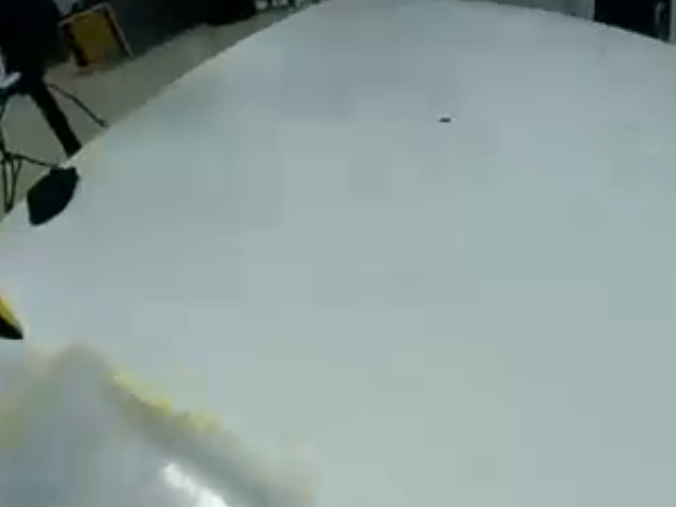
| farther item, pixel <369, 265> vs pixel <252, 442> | Pixel <369, 265> |
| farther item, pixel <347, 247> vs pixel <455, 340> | Pixel <347, 247> |
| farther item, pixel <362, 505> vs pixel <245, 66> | Pixel <245, 66> |
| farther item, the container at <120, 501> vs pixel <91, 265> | Pixel <91, 265> |
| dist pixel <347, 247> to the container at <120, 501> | 231 mm |
